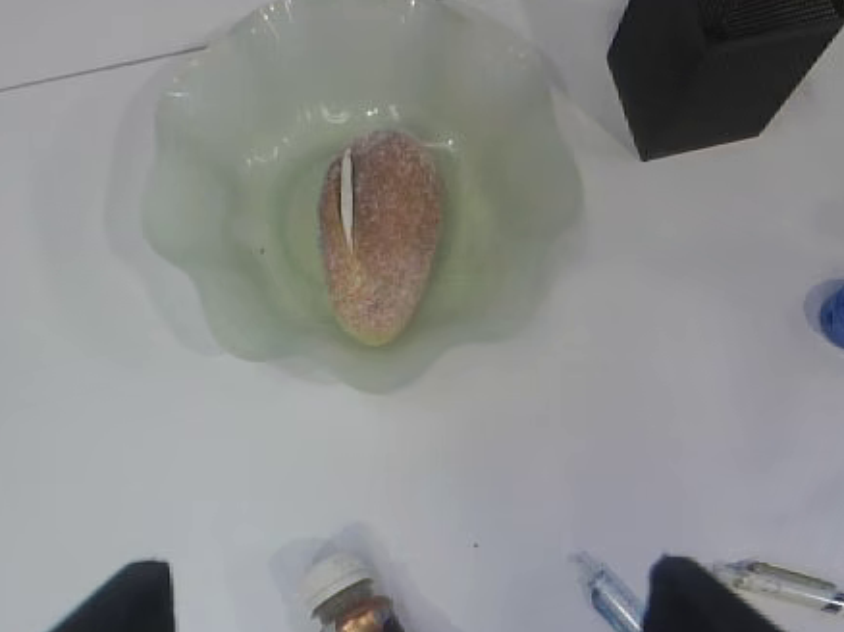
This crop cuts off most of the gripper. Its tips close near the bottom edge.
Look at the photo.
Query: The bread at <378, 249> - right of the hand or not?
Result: No
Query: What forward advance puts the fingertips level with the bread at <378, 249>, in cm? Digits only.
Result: 34.6
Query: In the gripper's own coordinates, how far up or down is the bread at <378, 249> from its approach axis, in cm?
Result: 3.4 down
